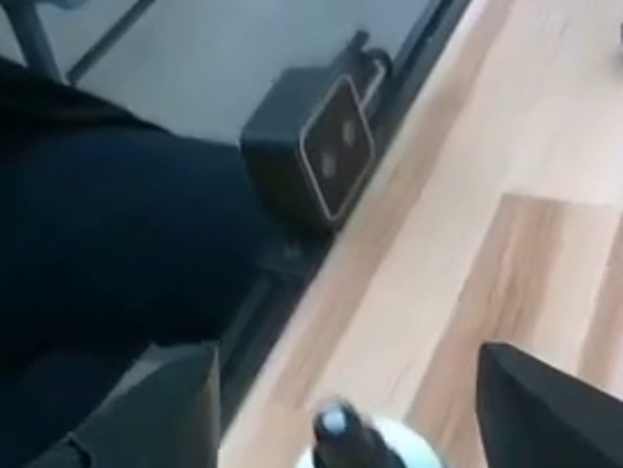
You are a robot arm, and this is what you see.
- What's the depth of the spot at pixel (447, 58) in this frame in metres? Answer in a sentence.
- The depth at the spot at pixel (447, 58) is 0.354m.
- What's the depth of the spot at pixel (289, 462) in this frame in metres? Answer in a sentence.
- The depth at the spot at pixel (289, 462) is 0.234m.
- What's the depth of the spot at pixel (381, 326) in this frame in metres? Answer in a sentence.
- The depth at the spot at pixel (381, 326) is 0.260m.
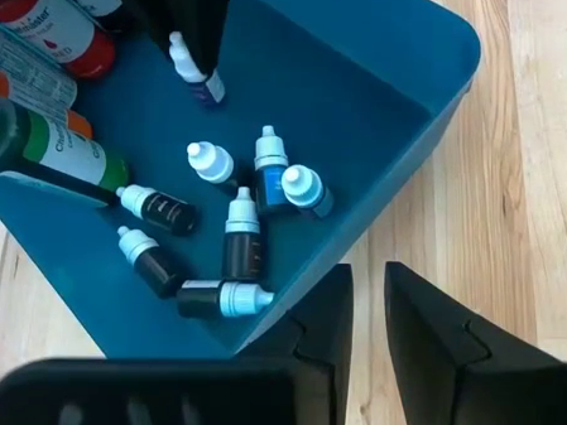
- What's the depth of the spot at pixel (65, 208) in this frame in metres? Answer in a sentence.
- The depth at the spot at pixel (65, 208) is 0.243m.
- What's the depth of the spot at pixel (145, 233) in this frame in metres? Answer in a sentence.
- The depth at the spot at pixel (145, 233) is 0.238m.
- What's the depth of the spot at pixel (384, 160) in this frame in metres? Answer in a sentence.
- The depth at the spot at pixel (384, 160) is 0.214m.
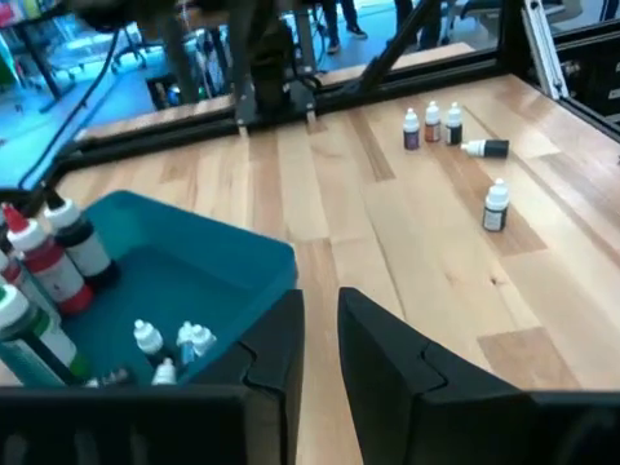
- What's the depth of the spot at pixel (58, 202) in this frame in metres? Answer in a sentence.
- The depth at the spot at pixel (58, 202) is 0.367m.
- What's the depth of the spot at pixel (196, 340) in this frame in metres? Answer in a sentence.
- The depth at the spot at pixel (196, 340) is 0.296m.
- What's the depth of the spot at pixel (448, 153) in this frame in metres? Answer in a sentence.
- The depth at the spot at pixel (448, 153) is 0.507m.
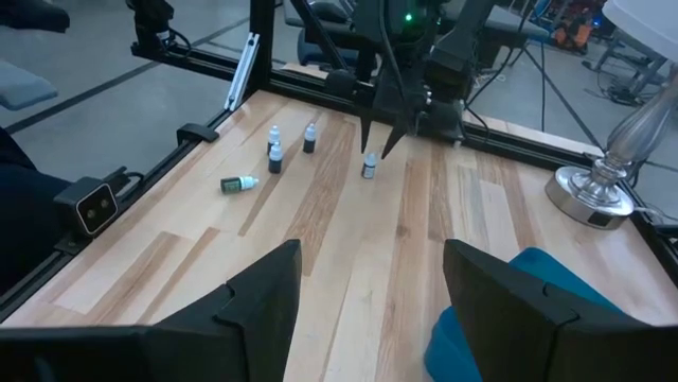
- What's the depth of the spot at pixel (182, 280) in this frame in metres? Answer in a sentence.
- The depth at the spot at pixel (182, 280) is 0.350m.
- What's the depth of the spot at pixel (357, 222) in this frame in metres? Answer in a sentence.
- The depth at the spot at pixel (357, 222) is 0.462m.
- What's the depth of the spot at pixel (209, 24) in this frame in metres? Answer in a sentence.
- The depth at the spot at pixel (209, 24) is 3.289m.
